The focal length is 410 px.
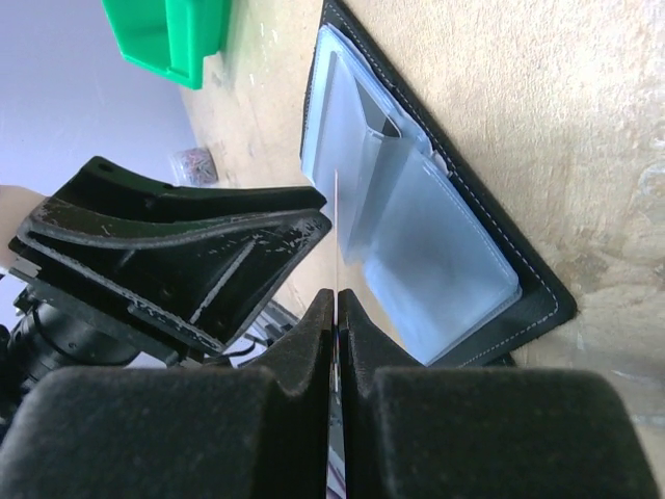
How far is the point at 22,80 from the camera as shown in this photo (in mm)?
599

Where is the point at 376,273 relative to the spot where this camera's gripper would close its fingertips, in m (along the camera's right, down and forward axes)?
(0.021, -0.006, 0.065)

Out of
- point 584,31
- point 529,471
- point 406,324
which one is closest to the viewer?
point 529,471

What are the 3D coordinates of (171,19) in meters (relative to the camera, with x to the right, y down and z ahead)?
(-0.118, -0.167, 0.285)

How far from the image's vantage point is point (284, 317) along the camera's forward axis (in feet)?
1.667

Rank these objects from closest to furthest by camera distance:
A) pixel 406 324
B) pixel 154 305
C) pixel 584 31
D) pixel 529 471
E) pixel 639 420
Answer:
pixel 529 471 < pixel 584 31 < pixel 639 420 < pixel 154 305 < pixel 406 324

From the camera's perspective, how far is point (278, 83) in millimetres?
263

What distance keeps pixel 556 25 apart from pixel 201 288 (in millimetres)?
164

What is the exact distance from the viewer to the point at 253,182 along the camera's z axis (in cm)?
41.5

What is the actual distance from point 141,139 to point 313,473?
2.347 ft

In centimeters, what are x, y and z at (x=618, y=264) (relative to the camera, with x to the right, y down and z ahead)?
(7.0, 0.2, 10.1)

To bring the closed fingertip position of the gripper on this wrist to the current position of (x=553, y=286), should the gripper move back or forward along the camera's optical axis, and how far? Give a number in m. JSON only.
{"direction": "back", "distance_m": 0.031}

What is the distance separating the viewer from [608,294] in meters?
0.106

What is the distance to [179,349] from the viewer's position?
18.9cm

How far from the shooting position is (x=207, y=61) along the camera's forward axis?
41.9 centimetres

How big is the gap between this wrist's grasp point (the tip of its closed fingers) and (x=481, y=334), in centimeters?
5.6

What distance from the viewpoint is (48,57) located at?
609mm

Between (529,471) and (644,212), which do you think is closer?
(529,471)

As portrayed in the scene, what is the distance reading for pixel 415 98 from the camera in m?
0.147

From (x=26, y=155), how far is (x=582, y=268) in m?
0.750

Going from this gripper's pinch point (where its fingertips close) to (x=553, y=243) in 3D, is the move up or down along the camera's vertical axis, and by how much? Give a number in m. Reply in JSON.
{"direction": "up", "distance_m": 0.019}

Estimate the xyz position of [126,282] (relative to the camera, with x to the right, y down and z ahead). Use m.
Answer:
(-0.091, 0.012, 0.172)

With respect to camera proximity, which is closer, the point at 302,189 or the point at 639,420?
the point at 639,420

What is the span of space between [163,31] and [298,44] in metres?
0.204

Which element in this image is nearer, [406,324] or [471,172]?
[471,172]

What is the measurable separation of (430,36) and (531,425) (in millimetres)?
132
